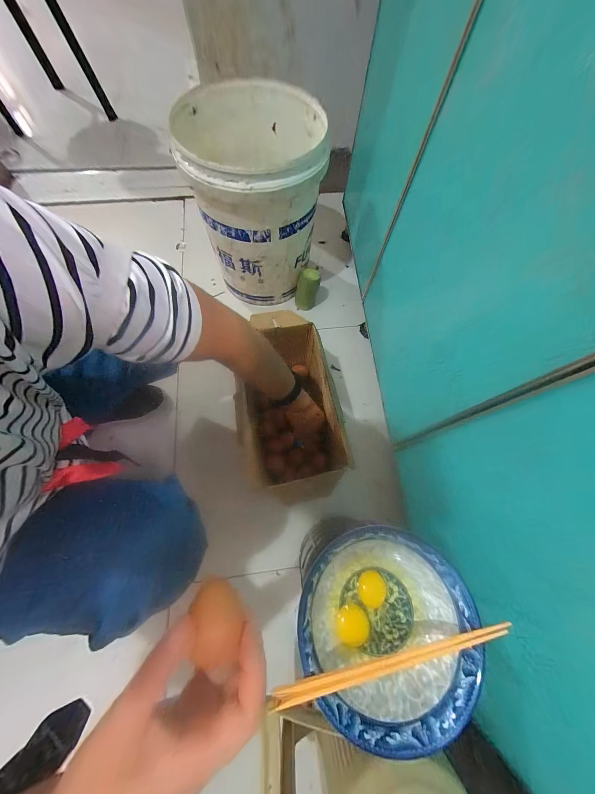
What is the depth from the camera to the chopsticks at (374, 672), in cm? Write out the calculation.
Edge pixels: (266, 704), (509, 622)
Actual span parallel to the image plane: about 24.3 cm
Apparent span = sqrt((509 - 266)^2 + (704 - 622)^2) = 256 px
Focal length: about 260 px
Distance = focal length * actual span / apparent span = 260 * 24.3 / 256 = 24.7 cm
